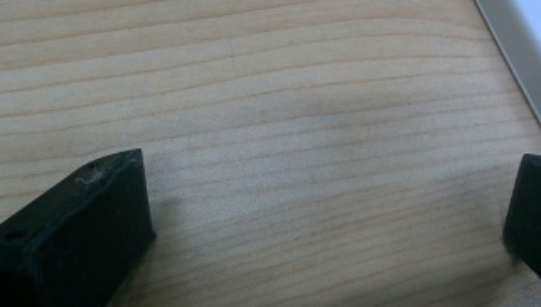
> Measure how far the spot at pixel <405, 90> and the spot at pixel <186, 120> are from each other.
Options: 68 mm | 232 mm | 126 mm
68 mm
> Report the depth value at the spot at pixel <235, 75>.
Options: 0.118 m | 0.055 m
0.118 m
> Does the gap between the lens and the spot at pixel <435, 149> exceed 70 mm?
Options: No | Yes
Yes
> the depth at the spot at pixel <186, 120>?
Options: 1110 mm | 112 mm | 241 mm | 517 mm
112 mm
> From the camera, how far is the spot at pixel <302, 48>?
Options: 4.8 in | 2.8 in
4.8 in
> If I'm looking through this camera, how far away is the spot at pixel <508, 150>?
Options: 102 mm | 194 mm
102 mm
